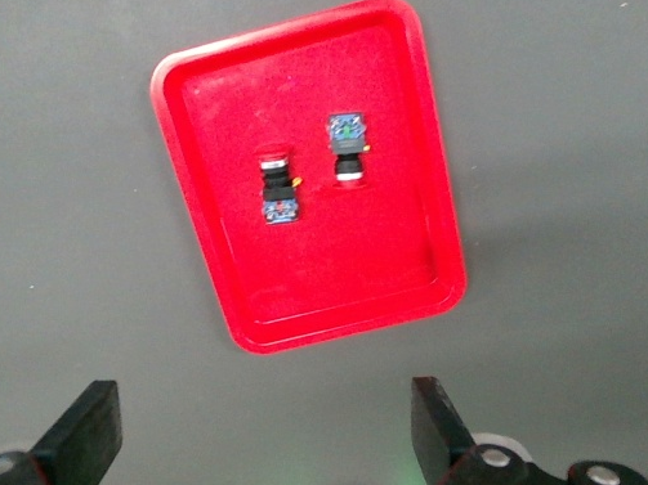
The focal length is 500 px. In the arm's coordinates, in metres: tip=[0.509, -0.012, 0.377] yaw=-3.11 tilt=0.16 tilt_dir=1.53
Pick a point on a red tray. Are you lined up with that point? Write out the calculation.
Red tray: pixel (370, 259)
Spot straight below the gripper: (292, 196)
Error right in the picture: about 0.084 m
Error up in the picture: about -0.081 m
Picture right, in the arm's axes = (cos(yaw), sin(yaw)) = (cos(-3.11), sin(-3.11)) = (-1.000, -0.032)
Picture up, in the arm's axes = (-sin(yaw), cos(yaw)) = (0.032, -1.000)
Move = error right * picture right + error up * picture up = 0.084 * (-1.000, -0.032) + (-0.081) * (0.032, -1.000) = (-0.087, 0.078) m
Goal = tip + move = (0.509, -0.012) + (-0.087, 0.078) = (0.422, 0.066) m
Length of the move = sqrt((-0.087)^2 + 0.078^2) = 0.117 m
Lined up (within 0.02 m)? 0.117 >= 0.02, so no
